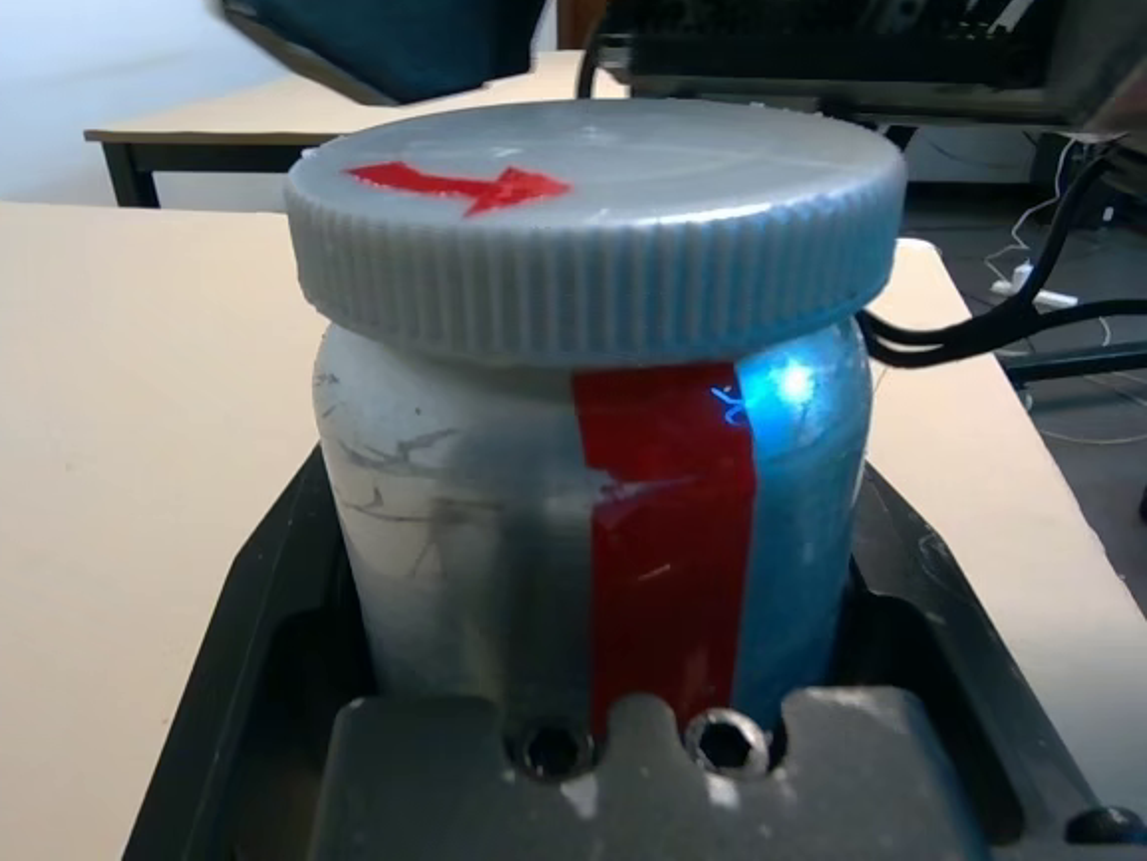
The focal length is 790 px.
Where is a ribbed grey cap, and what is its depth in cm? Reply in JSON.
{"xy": [599, 225], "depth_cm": 5.9}
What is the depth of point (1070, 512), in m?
0.311
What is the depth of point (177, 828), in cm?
6.1
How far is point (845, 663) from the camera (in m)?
0.086
